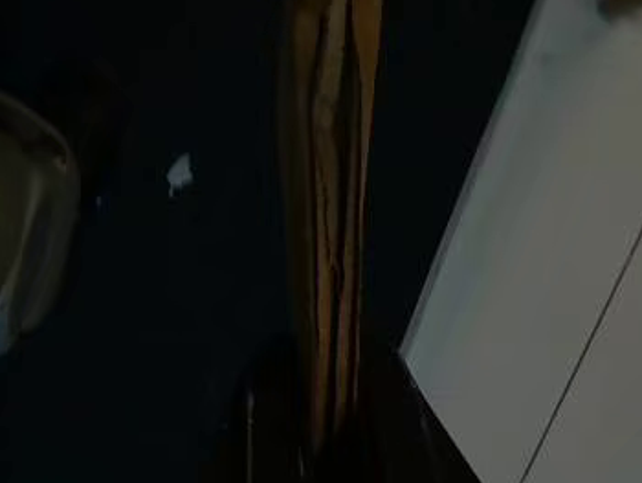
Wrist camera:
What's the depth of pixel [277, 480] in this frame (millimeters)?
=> 72 millimeters.
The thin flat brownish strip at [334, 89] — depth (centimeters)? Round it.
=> 8 centimeters.
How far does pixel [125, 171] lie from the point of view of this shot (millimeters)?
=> 590 millimeters.
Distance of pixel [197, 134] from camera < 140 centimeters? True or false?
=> True.
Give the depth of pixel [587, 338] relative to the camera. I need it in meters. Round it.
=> 0.75 meters.
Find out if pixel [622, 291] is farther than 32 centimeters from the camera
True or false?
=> True.
